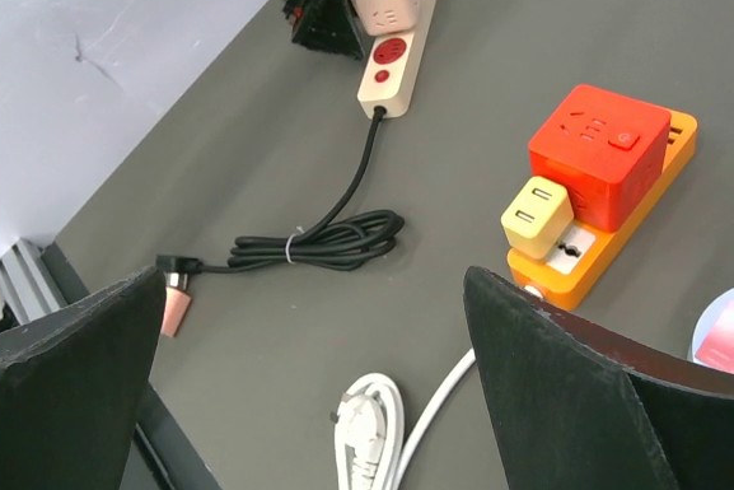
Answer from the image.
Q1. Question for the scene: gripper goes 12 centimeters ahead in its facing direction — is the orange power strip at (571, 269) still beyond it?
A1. No.

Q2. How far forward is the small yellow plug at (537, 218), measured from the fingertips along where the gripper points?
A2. About 10.9 centimeters, forward only.

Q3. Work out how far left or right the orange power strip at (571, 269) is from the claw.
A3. 16.3 centimeters right, more or less.

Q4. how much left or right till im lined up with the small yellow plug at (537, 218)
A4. 13.2 centimeters right or so.

